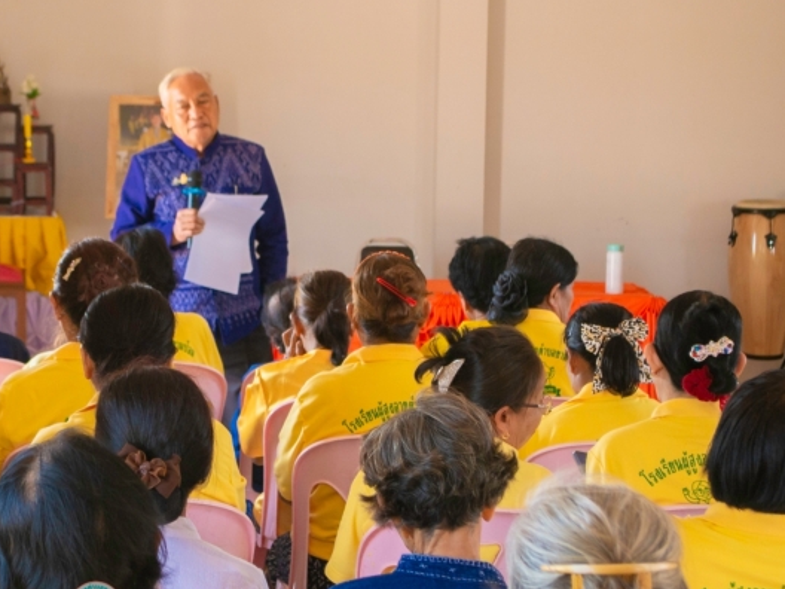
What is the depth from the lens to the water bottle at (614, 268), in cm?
613.7
